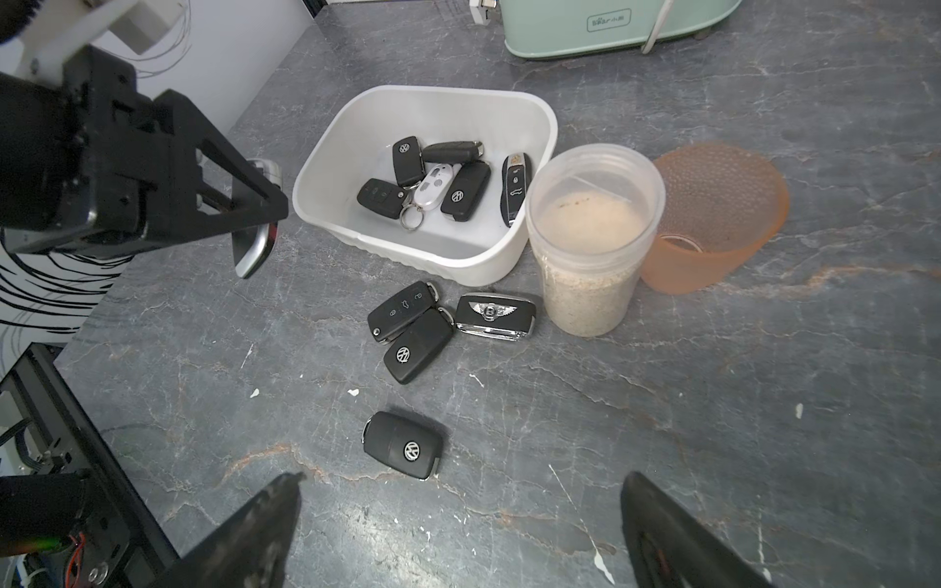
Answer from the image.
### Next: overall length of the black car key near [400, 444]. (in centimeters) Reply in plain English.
In the real world, the longest dimension of the black car key near [400, 444] is about 6.7 centimeters.

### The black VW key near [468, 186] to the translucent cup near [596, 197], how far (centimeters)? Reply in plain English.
Between the black VW key near [468, 186] and the translucent cup near [596, 197], the distance is 18.2 centimeters.

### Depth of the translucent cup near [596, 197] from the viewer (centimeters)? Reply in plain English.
The translucent cup near [596, 197] is at a depth of 16.7 centimeters.

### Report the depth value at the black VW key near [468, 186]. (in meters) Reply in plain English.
The distance between the lens and the black VW key near [468, 186] is 0.330 meters.

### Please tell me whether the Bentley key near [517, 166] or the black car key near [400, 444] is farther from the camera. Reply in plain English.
Checking the Bentley key near [517, 166] against the black car key near [400, 444], the farther from the camera turns out to be the Bentley key.

